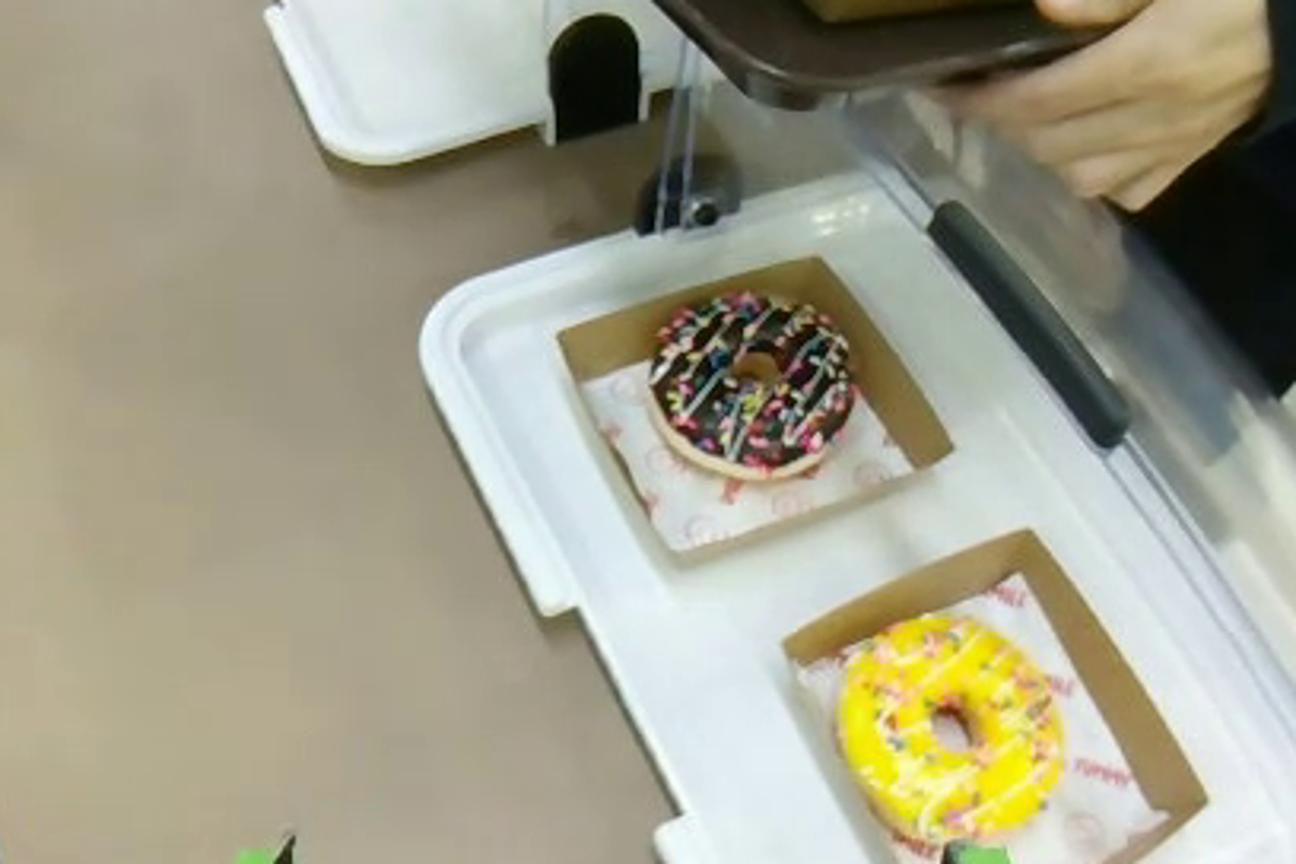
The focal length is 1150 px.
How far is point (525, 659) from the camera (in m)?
0.480
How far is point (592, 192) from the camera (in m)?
0.616
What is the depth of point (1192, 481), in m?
0.306
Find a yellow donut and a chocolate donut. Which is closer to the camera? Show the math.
Yellow donut: at (935, 665), depth ≈ 43.5 cm
Chocolate donut: at (754, 385), depth ≈ 50.4 cm
Comparison: 43.5 < 50.4
Closer to the camera: yellow donut
